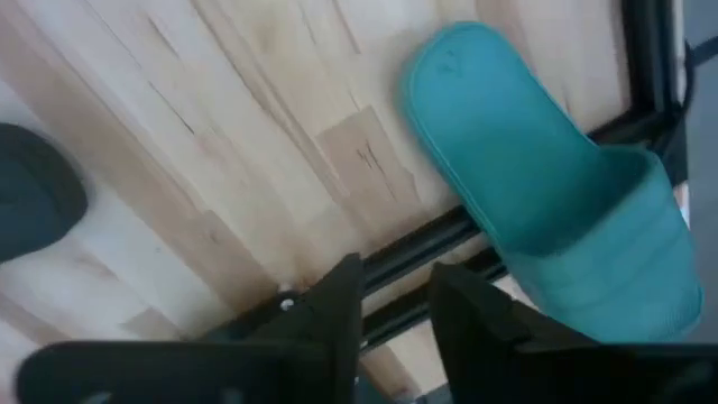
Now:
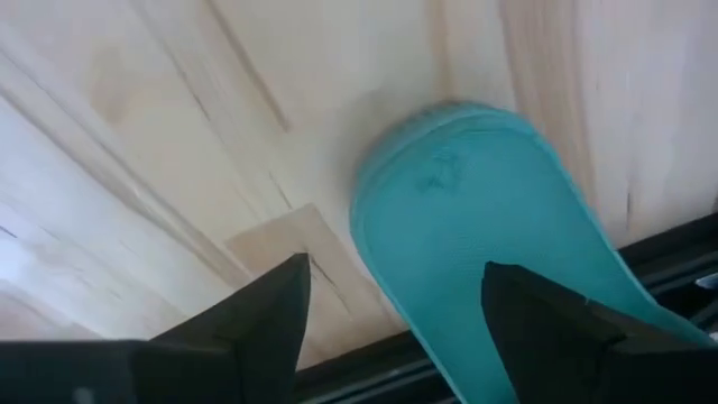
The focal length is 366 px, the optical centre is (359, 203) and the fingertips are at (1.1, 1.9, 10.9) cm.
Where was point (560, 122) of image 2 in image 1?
[509, 25]
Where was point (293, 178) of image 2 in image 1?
[360, 87]
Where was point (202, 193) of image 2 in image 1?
[307, 99]
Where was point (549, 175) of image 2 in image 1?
[510, 56]
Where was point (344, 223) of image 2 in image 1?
[391, 120]
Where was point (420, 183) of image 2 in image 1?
[439, 69]
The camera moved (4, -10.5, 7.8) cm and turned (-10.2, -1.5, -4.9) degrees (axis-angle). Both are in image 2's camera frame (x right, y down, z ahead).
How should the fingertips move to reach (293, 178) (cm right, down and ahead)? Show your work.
Same point in image 1: (360, 87)
Lens distortion: small
Corrected for the turn = (360, 87) rotated by (10.2, 1.5, 4.9) degrees = (384, 11)
Parallax in y = 11 - 178 = -167 px
Pixels from centre = 11 - 203 = -192 px
Depth = (focal length × move down - pixels from centre × move ahead) / parallax = (366 × (-10.5) - (-192) × 7.8) / (-167) = (-3843 - (-1497.6)) / (-167) = -2345.4 / (-167) = 14.0 cm
Right of the camera = (x - centre x) × depth / focal length = (293 - 359) × 14.0 / 366 = -2.5 cm
Down from the camera = (y - centre y) × depth / focal length = (178 - 203) × 14.0 / 366 = -1.0 cm
Offset = (right, down, depth) - fingertips = (-2.5, -1.0, 14.0) - (1.1, 1.9, 10.9) = (-3.6, -2.9, 3.1) cm
If I closed now, would that point be between the fingertips? no
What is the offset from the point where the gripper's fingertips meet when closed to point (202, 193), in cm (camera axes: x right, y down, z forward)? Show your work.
Same point in image 1: (307, 99)
Lens distortion: small
Corrected for the turn = (307, 99) rotated by (10.2, 1.5, 4.9) degrees = (326, 20)
Parallax in y = 20 - 193 = -173 px
Pixels from centre = 20 - 203 = -183 px
Depth = (focal length × move down - pixels from centre × move ahead) / parallax = (366 × (-10.5) - (-183) × 7.8) / (-173) = (-3843 - (-1427.4)) / (-173) = -2415.6 / (-173) = 14.0 cm
Right of the camera = (x - centre x) × depth / focal length = (202 - 359) × 14.0 / 366 = -6.0 cm
Down from the camera = (y - centre y) × depth / focal length = (193 - 203) × 14.0 / 366 = -0.4 cm
Offset = (right, down, depth) - fingertips = (-6.0, -0.4, 14.0) - (1.1, 1.9, 10.9) = (-7.1, -2.3, 3.1) cm
If I closed now, would that point be between the fingertips? no
